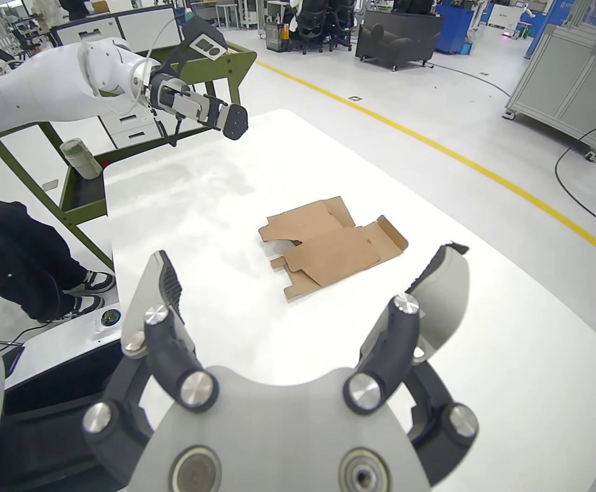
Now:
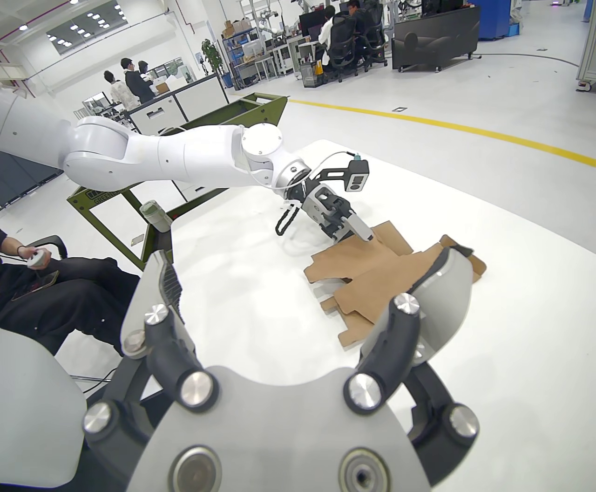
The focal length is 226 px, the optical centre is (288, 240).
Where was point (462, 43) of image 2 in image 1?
[421, 48]
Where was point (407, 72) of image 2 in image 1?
[368, 63]
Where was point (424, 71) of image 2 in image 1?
[383, 67]
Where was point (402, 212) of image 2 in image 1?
[350, 190]
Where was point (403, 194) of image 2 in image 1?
[353, 175]
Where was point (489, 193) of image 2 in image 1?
[415, 191]
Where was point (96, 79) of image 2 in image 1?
out of view
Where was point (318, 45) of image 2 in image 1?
[288, 7]
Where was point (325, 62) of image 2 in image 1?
[292, 28]
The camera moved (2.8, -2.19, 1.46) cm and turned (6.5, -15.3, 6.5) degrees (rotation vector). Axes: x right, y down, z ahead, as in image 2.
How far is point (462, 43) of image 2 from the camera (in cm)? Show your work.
In image 1: (421, 48)
Lens distortion: too large to triangulate
Depth ≈ 288.7 cm
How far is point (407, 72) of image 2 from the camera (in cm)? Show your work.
In image 1: (368, 63)
Lens distortion: too large to triangulate
Depth ≈ 337.3 cm
